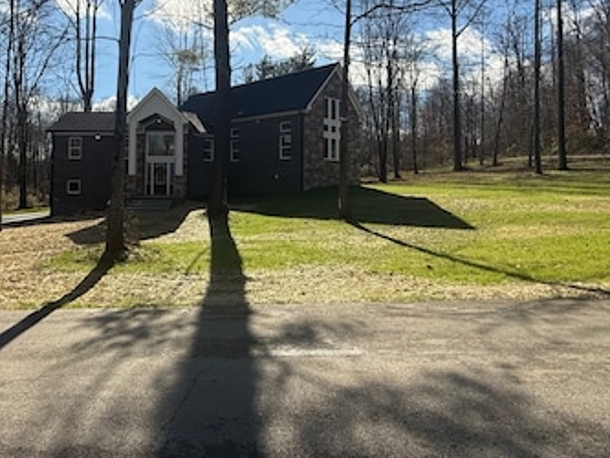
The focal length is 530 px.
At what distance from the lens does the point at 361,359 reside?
492 centimetres

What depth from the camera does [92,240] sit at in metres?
13.0

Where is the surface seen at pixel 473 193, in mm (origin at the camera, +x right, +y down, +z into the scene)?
(6529, -1585, 23249)

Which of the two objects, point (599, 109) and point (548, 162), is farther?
point (599, 109)

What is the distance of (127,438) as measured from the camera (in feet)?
11.0

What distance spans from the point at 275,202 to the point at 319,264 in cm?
1511

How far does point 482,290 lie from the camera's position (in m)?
8.03

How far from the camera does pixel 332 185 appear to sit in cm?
2970

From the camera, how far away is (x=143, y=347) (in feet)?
16.8

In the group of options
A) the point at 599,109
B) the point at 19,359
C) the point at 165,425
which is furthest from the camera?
the point at 599,109

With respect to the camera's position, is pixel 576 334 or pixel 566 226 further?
pixel 566 226

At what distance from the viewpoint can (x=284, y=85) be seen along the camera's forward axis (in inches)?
1219

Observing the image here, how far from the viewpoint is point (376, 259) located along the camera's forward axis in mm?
10943

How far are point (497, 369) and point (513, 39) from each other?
41883 millimetres

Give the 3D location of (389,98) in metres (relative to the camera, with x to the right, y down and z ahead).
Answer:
(5.77, -9.60, 39.55)

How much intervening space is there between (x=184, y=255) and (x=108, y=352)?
6412 millimetres

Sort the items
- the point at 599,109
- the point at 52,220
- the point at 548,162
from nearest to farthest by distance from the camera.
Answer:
1. the point at 52,220
2. the point at 548,162
3. the point at 599,109

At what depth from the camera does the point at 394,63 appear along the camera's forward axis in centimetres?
3944

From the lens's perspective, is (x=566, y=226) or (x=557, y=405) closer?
(x=557, y=405)

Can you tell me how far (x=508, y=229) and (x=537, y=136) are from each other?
65.4 feet

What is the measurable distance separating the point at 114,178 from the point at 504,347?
781 cm

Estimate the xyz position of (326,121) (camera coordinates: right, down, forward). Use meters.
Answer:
(1.03, -5.99, 29.71)

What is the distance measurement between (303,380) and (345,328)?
1.55 meters
